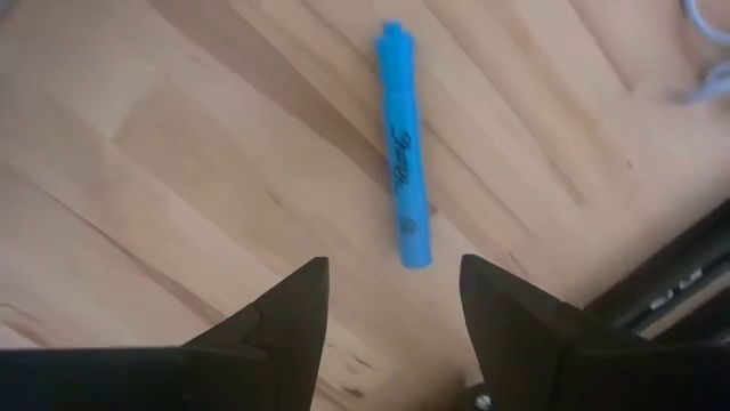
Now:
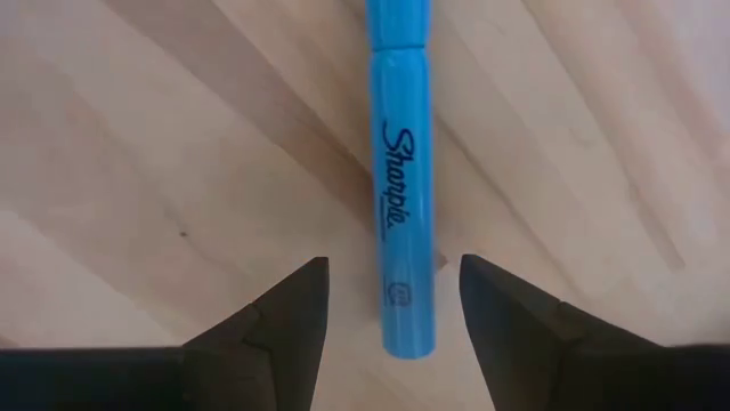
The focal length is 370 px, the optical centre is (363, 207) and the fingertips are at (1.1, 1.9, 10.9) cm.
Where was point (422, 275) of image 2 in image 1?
[422, 215]
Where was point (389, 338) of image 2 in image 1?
[404, 255]
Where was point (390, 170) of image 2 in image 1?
[398, 154]
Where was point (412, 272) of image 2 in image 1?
[415, 213]
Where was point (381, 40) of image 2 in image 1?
[388, 85]
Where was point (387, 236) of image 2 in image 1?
[399, 193]
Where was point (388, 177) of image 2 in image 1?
[397, 158]
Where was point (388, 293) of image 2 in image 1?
[403, 228]
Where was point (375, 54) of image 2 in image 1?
[385, 91]
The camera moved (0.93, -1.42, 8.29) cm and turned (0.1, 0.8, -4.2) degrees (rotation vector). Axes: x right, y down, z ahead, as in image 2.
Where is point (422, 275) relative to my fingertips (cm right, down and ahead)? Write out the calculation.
Same point in image 1: (422, 215)
Lens distortion: small
Without the rotation = (422, 215) rotated by (-0.1, -0.8, 4.2) degrees = (416, 220)
Shift in y = 220 - 275 = -55 px
Pixels from centre = 220 - 207 = 13 px
Depth = (focal length * move down - pixels from centre * move ahead) / shift = (370 * (-1.42) - 13 * 8.29) / (-55) = (-525.4 - 107.77) / (-55) = -633.17 / (-55) = 11.5 cm
Right of the camera = (x - centre x) * depth / focal length = (422 - 363) * 11.5 / 370 = 1.8 cm
Down from the camera = (y - centre y) * depth / focal length = (275 - 207) * 11.5 / 370 = 2.1 cm
Offset = (right, down, depth) - fingertips = (1.8, 2.1, 11.5) - (1.1, 1.9, 10.9) = (0.7, 0.2, 0.6) cm
Between the fingers? yes
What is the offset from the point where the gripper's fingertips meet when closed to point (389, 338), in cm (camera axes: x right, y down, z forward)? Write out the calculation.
Same point in image 1: (404, 255)
Lens distortion: small
Without the rotation = (404, 255) rotated by (-0.1, -0.8, 4.2) degrees = (395, 258)
Shift in y = 258 - 338 = -80 px
Pixels from centre = 258 - 207 = 51 px
Depth = (focal length * move down - pixels from centre * move ahead) / shift = (370 * (-1.42) - 51 * 8.29) / (-80) = (-525.4 - 422.79) / (-80) = -948.19 / (-80) = 11.9 cm
Right of the camera = (x - centre x) * depth / focal length = (389 - 363) * 11.9 / 370 = 0.8 cm
Down from the camera = (y - centre y) * depth / focal length = (338 - 207) * 11.9 / 370 = 4.2 cm
Offset = (right, down, depth) - fingertips = (0.8, 4.2, 11.9) - (1.1, 1.9, 10.9) = (-0.3, 2.3, 1.0) cm
Between the fingers? no
